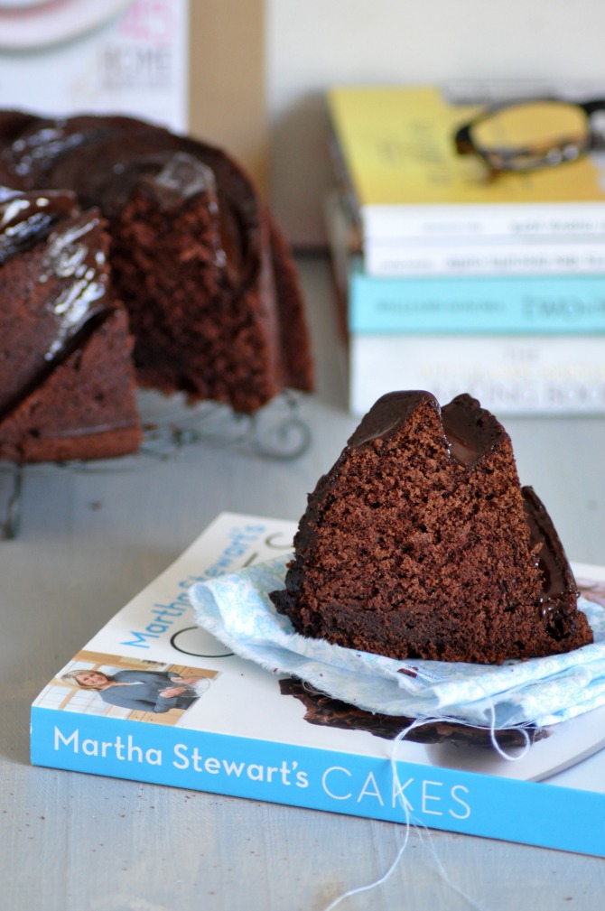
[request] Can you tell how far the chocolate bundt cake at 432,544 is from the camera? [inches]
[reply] 25.8 in
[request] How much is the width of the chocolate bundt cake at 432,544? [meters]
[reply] 0.118 m
